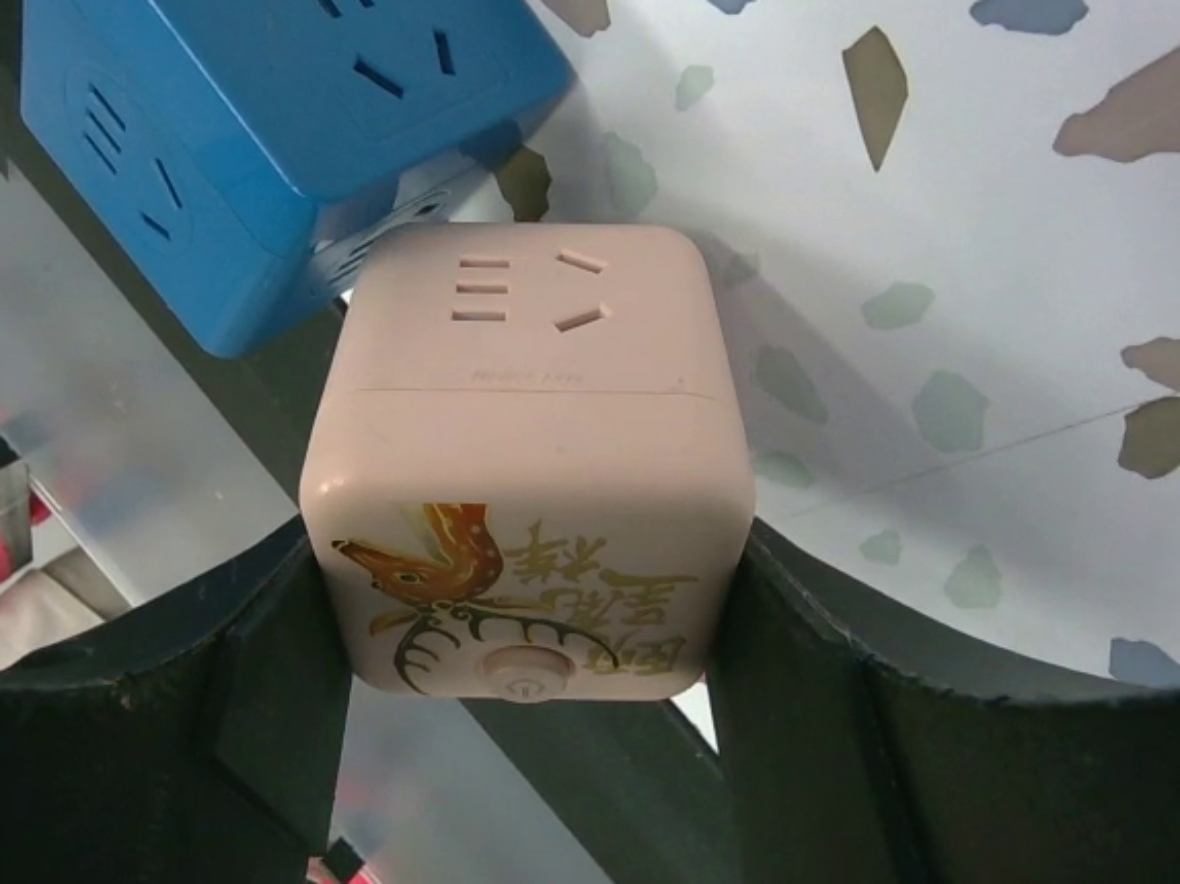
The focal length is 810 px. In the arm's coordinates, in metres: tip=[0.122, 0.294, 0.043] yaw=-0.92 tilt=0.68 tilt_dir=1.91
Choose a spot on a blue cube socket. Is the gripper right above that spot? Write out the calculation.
Blue cube socket: pixel (255, 107)
Spot straight below the gripper: (635, 404)
Offset right in the picture ≈ -0.027 m
Offset up in the picture ≈ 0.072 m
Picture right, in the arm's axes = (cos(yaw), sin(yaw)) = (cos(-0.92), sin(-0.92)) = (0.606, -0.796)
Picture up, in the arm's axes = (-sin(yaw), cos(yaw)) = (0.796, 0.606)
Move = offset right × picture right + offset up × picture up = -0.027 × (0.606, -0.796) + 0.072 × (0.796, 0.606) = (0.041, 0.065) m
Goal = tip + move = (0.122, 0.294) + (0.041, 0.065) = (0.163, 0.359) m
Distance to move = √(0.041² + 0.065²) = 0.077 m
Lined up (within 0.02 m)? 0.077 ≥ 0.02, so no
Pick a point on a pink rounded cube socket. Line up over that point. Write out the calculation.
Pink rounded cube socket: pixel (529, 393)
Spot straight below the gripper: (635, 404)
Offset right in the picture ≈ 0.015 m, ignoring height (the point only appears left of the landing spot because of the viewpoint)
Offset up in the picture ≈ 0.045 m
Picture right, in the arm's axes = (cos(yaw), sin(yaw)) = (cos(-0.92), sin(-0.92)) = (0.606, -0.796)
Picture up, in the arm's axes = (-sin(yaw), cos(yaw)) = (0.796, 0.606)
Move = offset right × picture right + offset up × picture up = 0.015 × (0.606, -0.796) + 0.045 × (0.796, 0.606) = (0.045, 0.015) m
Goal = tip + move = (0.122, 0.294) + (0.045, 0.015) = (0.167, 0.309) m
Distance to move = √(0.045² + 0.015²) = 0.047 m
Lined up already (within 0.02 m)? 0.047 ≥ 0.02, so no
